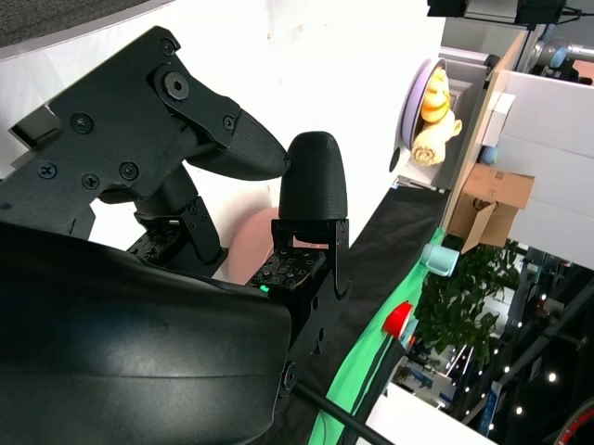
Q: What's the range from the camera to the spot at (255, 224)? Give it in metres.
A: Approximately 0.387 metres.
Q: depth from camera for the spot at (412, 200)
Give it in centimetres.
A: Approximately 106.6 centimetres.
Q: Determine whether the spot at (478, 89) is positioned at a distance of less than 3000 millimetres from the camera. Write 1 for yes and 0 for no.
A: 1
